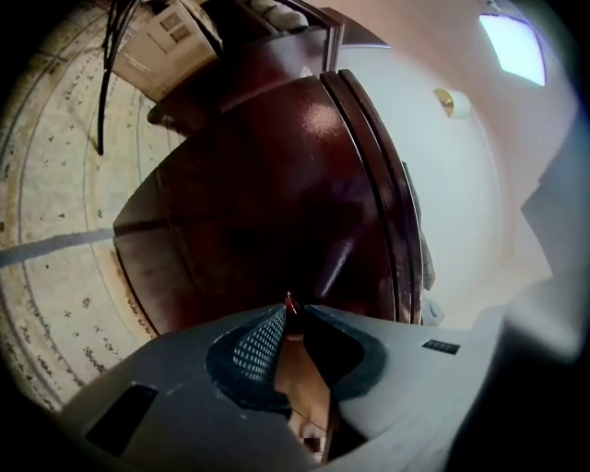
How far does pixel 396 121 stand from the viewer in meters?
0.512

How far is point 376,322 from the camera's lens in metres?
0.065

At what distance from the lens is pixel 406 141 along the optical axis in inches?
20.27

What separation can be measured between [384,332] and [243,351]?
7.3 centimetres

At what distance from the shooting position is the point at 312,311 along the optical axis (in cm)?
8.9

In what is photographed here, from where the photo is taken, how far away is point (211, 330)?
62 mm

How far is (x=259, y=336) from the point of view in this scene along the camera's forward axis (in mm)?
72

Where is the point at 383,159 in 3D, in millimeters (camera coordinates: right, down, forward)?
(69, -56, 86)

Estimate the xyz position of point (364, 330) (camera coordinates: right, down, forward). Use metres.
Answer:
(0.039, 0.051, 0.059)

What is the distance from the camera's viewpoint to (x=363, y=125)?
0.083m

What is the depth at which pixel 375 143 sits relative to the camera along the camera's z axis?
8.5 centimetres

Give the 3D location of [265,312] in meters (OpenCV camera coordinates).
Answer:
(-0.018, 0.055, 0.090)

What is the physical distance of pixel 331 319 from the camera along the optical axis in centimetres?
7.5
